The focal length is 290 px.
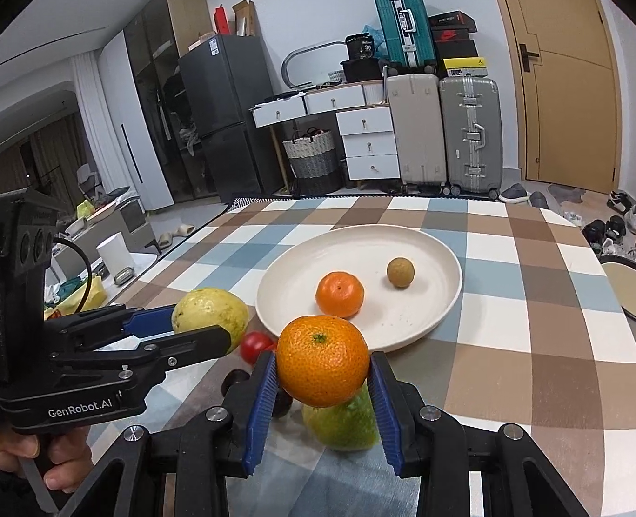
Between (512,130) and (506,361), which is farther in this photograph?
(512,130)

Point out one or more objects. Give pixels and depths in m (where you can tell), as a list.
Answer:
- guava [210, 315]: 0.163 m
- brown longan [400, 272]: 0.258 m
- green-yellow fruit [341, 426]: 0.127 m
- plate [439, 266]: 0.274 m
- red fruit [257, 345]

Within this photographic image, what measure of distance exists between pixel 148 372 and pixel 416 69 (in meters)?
1.836

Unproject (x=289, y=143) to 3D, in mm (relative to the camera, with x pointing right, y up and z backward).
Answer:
(-197, 805, -1875)

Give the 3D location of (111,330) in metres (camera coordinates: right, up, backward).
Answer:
(-0.146, -0.046, -0.158)

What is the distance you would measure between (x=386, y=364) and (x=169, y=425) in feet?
0.642

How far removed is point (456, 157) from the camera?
4.808 feet

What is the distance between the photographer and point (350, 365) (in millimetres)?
103

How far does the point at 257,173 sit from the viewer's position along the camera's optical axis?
2149 mm

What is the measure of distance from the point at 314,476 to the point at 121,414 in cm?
11.8

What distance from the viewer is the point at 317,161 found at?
6.182ft

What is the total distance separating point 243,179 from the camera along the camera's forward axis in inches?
88.57

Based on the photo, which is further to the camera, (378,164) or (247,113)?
(247,113)

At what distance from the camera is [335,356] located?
0.338 ft

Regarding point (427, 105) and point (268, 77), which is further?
point (268, 77)

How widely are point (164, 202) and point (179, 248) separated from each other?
9.630 ft

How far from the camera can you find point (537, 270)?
0.247 metres

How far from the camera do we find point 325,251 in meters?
0.346
